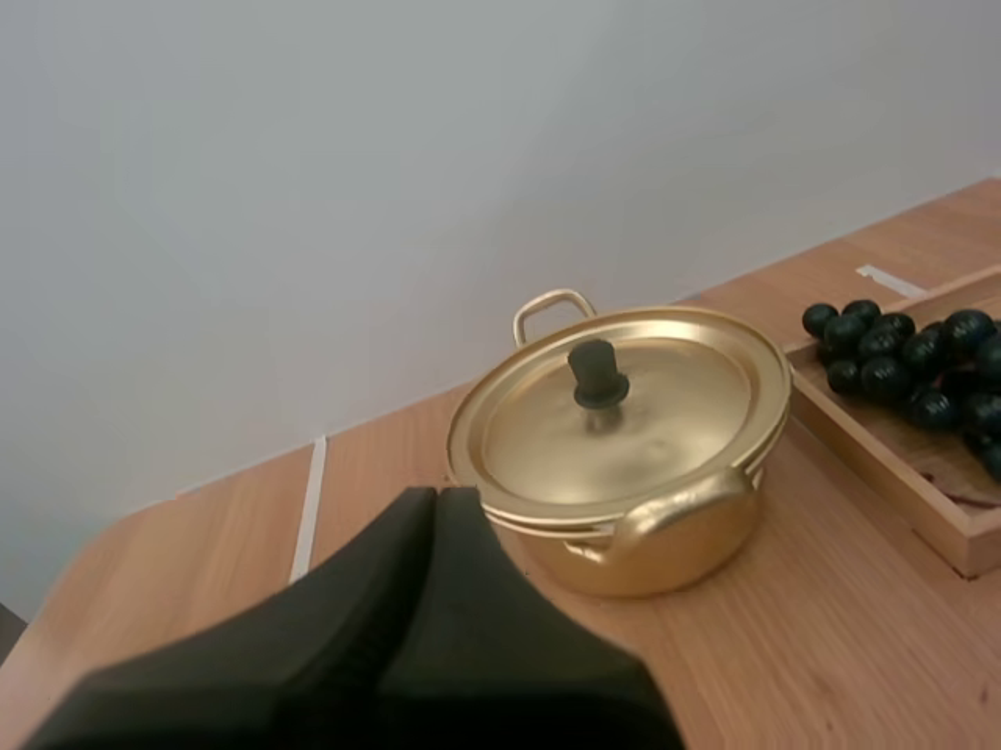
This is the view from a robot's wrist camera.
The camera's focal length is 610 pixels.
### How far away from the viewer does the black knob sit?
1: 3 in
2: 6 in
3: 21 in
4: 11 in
4: 11 in

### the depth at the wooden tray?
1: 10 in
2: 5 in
1: 10 in

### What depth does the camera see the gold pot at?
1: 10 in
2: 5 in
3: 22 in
1: 10 in

